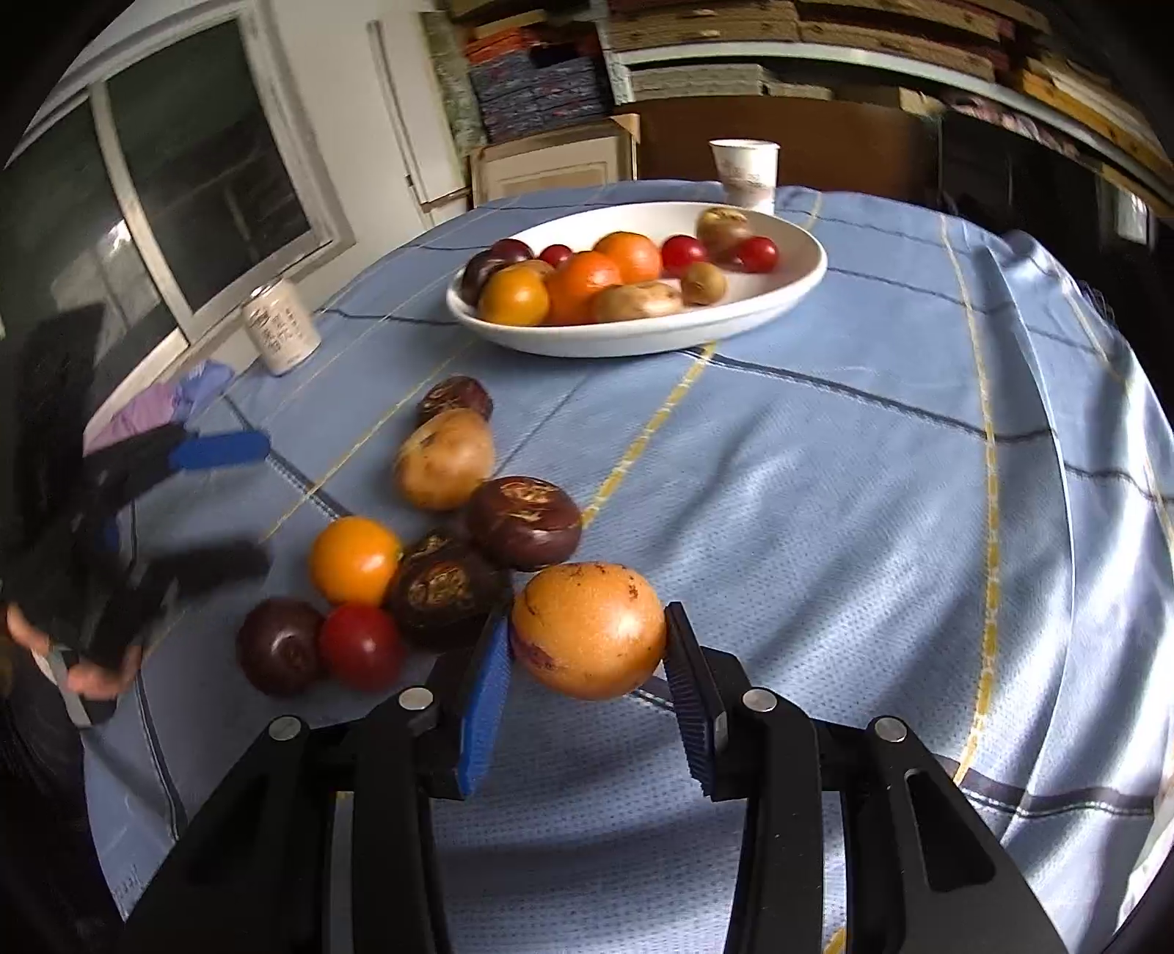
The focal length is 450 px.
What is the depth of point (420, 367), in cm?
28.9
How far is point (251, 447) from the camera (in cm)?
18.7
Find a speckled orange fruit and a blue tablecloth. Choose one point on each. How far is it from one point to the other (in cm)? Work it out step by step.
Speckled orange fruit: at (588, 632), depth ≈ 10.1 cm
Blue tablecloth: at (844, 478), depth ≈ 16.1 cm
Gap across the image ≈ 11.0 cm
Depth gap = 16.1 - 10.1 = 6.0 cm
Total distance = √(gap across the image² + depth gap²) = √(11.0² + 6.0²) = 12.5 cm
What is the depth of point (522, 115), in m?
1.178
